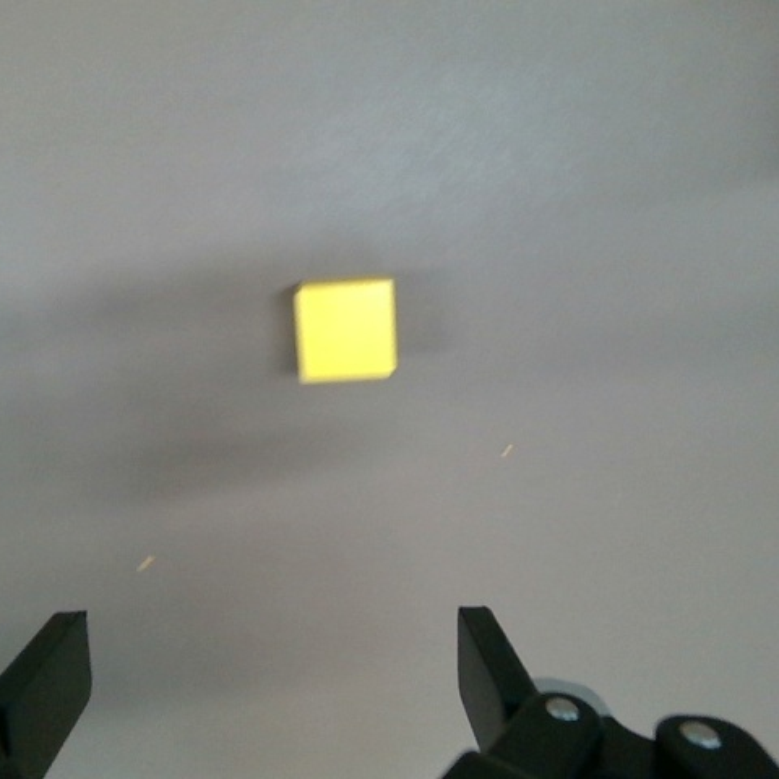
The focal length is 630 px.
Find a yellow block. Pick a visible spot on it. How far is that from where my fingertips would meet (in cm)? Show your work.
Where the fingertips would meet: at (274, 620), depth ≈ 16.4 cm
Yellow block: at (346, 315), depth ≈ 33.2 cm
Ahead = object depth − fingertip depth = 33.2 − 16.4 = 16.8 cm
Right of the fingertips ≈ 2.7 cm
Down from the fingertips ≈ -10.0 cm
Total distance = √(ahead² + right² + down²) = √(16.8² + 2.7² + (-10.0)²) = 19.7 cm
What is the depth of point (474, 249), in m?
0.37
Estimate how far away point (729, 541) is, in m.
0.41
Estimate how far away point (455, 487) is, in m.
0.40
